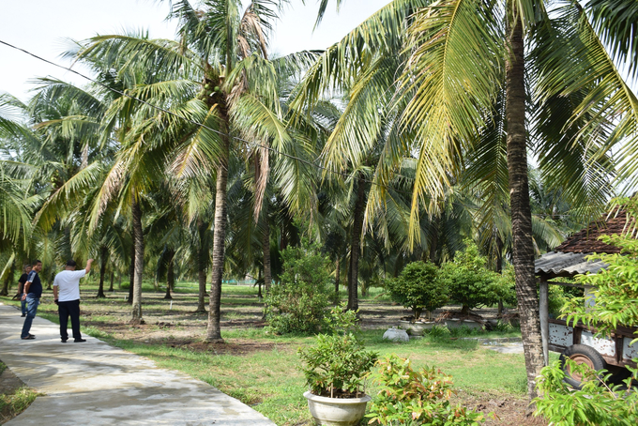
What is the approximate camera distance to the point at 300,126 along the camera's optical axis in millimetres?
11828

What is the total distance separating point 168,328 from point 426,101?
1283 centimetres

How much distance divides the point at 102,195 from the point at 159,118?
2.17m

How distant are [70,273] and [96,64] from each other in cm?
731

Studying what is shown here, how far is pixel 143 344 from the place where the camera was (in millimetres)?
11250

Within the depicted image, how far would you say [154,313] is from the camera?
21.2 meters

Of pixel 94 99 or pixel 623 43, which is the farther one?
pixel 94 99

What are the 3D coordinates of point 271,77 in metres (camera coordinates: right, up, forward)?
(-1.03, 2.93, 10.38)

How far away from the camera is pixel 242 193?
68.3 ft

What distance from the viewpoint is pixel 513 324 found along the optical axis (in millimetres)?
19938

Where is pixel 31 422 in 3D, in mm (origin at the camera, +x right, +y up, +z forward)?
(-2882, -2101, 4809)

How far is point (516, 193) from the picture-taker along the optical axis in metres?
6.45

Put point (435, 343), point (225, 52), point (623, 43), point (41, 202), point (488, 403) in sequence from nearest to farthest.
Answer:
point (623, 43) < point (488, 403) < point (225, 52) < point (435, 343) < point (41, 202)

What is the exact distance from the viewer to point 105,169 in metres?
15.8

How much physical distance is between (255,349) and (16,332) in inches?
230

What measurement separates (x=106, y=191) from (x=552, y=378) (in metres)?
10.2

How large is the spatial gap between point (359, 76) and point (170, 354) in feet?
21.9

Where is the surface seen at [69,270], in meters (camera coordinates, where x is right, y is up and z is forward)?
(-5.08, -1.18, 9.79)

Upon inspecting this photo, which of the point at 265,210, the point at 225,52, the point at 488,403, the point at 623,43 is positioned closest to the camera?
the point at 623,43

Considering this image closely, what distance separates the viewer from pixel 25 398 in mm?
5566

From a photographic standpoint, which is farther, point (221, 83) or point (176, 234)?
point (176, 234)

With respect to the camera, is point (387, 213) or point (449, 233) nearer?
point (387, 213)

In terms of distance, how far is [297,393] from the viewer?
688 cm
